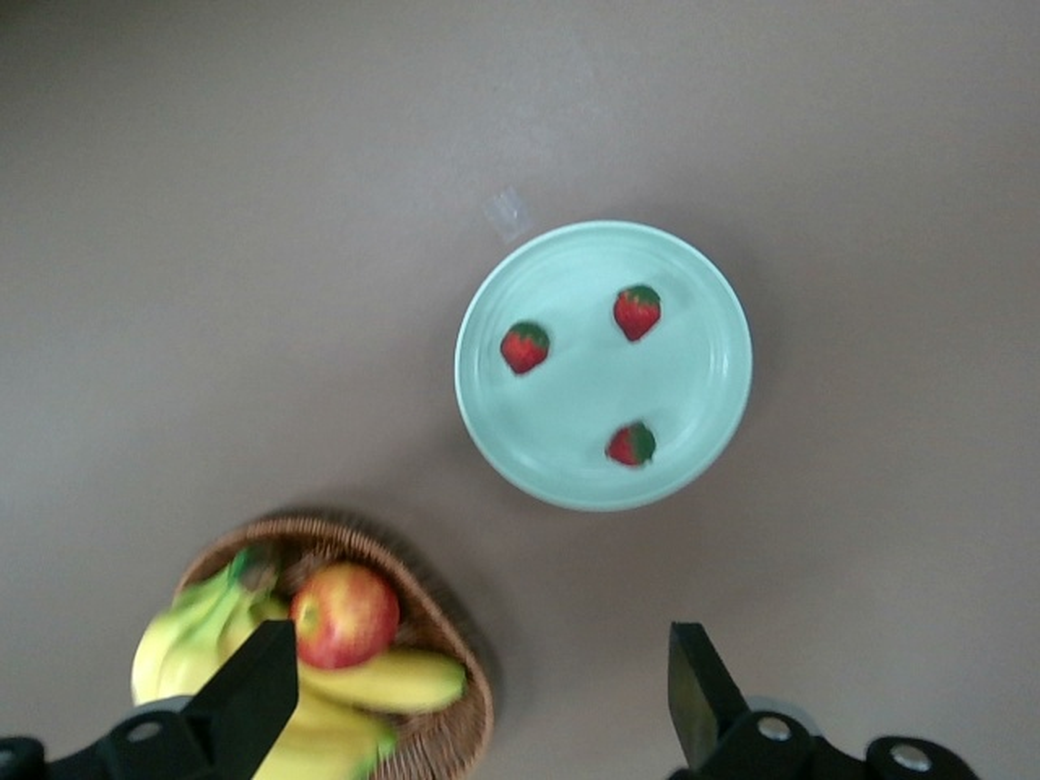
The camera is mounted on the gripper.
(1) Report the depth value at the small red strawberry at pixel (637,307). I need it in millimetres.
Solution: ~404 mm
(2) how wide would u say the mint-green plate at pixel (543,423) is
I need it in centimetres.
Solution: ~19.6 cm
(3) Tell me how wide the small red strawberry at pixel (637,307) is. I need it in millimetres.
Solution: ~30 mm
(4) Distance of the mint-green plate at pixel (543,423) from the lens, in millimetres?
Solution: ~452 mm
